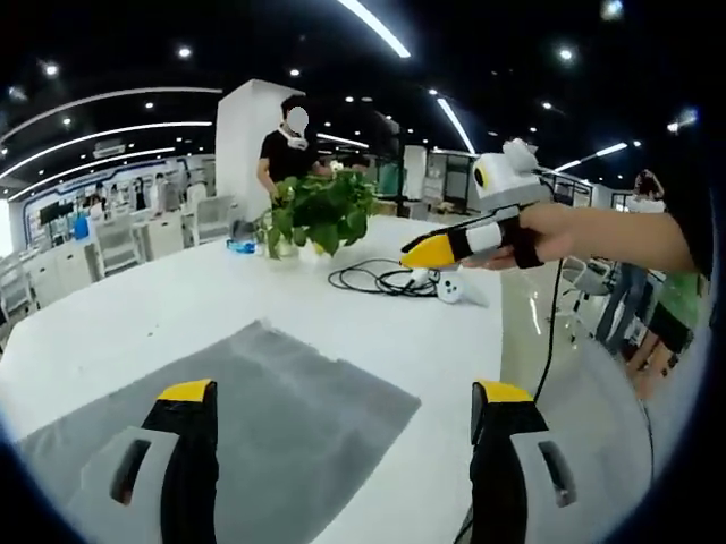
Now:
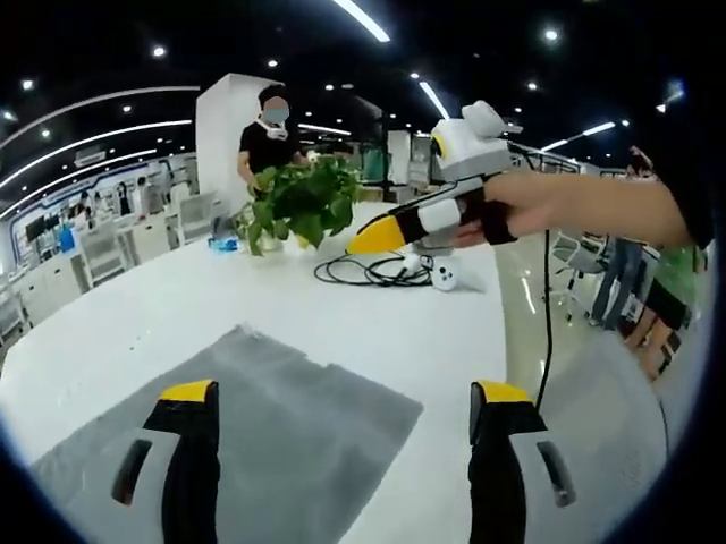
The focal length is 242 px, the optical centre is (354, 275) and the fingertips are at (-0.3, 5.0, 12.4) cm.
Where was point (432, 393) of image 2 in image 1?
[431, 391]
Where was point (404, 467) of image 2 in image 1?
[401, 453]
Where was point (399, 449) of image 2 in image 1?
[397, 437]
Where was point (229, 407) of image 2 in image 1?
[242, 392]
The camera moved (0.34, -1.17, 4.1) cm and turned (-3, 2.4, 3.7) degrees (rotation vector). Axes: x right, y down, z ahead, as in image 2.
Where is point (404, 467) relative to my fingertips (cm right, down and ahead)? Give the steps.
In image 1: (401, 453)
Lens distortion: too large to triangulate
Depth by eye ~ 18.7 cm
Right of the camera ~ 5.2 cm
Down from the camera ~ 19.9 cm
Offset = (right, down, depth) - fingertips = (5.2, 19.9, 18.7) - (-0.3, 5.0, 12.4) = (5.5, 14.9, 6.3) cm
Between the fingers? no
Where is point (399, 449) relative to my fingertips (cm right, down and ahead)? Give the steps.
In image 1: (397, 437)
Lens distortion: too large to triangulate
Depth by eye ~ 20.9 cm
Right of the camera ~ 5.0 cm
Down from the camera ~ 18.9 cm
Offset = (right, down, depth) - fingertips = (5.0, 18.9, 20.9) - (-0.3, 5.0, 12.4) = (5.3, 13.9, 8.5) cm
Between the fingers? no
